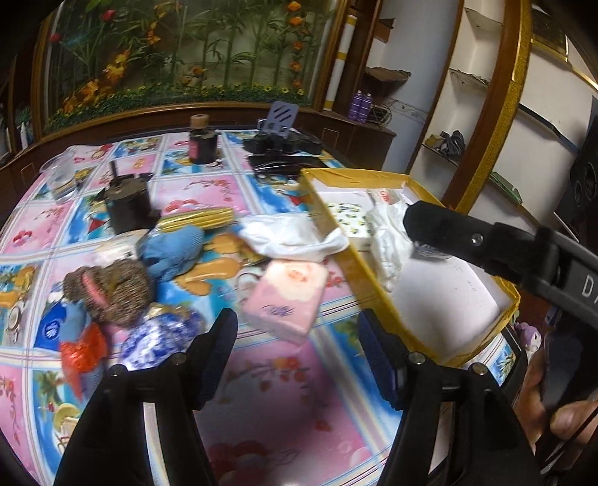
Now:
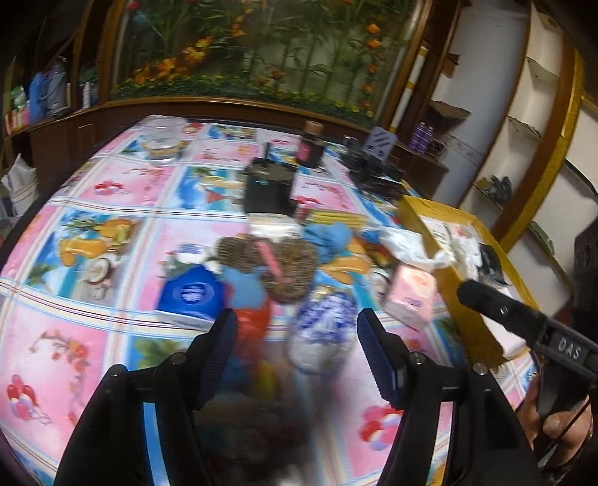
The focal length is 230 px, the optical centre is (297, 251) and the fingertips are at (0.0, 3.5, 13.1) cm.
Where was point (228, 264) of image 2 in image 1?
[70, 299]
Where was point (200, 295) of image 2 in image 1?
[55, 331]
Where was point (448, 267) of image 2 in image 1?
[348, 249]
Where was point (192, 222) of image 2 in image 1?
[73, 256]
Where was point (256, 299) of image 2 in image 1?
[77, 333]
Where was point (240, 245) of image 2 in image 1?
[75, 279]
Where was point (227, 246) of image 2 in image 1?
[70, 281]
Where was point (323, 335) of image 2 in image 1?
[140, 364]
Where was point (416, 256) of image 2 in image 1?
[286, 246]
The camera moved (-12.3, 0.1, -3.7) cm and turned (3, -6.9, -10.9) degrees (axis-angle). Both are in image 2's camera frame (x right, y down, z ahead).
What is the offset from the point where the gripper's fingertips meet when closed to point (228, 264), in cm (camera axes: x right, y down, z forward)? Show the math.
In image 1: (70, 299)
Lens distortion: too large to triangulate
Estimated depth ≈ 16.9 cm
Right of the camera = (x - centre x) × depth / focal length = (228 - 297) × 16.9 / 230 = -5.1 cm
Down from the camera = (y - centre y) × depth / focal length = (264 - 251) × 16.9 / 230 = 1.0 cm
From the fingertips = (right, down, depth) - fingertips = (-5.1, 1.0, 16.9) - (0.0, 3.5, 13.1) = (-5.1, -2.5, 3.8) cm
Would the fingertips close on that exact spot? no
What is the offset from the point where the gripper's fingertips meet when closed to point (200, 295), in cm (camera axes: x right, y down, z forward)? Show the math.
In image 1: (55, 331)
Lens distortion: too large to triangulate
Estimated depth ≈ 15.5 cm
Right of the camera ≈ -7.1 cm
Down from the camera ≈ 3.2 cm
From the fingertips = (right, down, depth) - fingertips = (-7.1, 3.2, 15.5) - (0.0, 3.5, 13.1) = (-7.1, -0.3, 2.4) cm
Would the fingertips close on that exact spot? no
